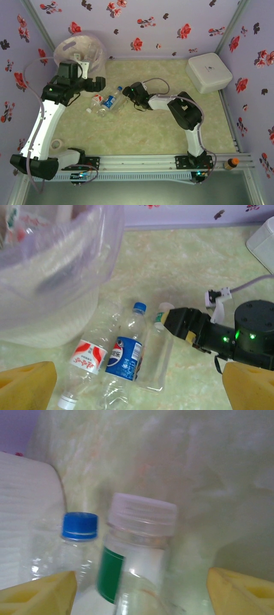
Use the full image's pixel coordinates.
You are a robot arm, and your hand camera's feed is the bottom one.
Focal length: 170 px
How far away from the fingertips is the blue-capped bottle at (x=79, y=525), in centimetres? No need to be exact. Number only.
7
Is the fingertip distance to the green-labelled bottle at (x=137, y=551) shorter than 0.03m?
yep
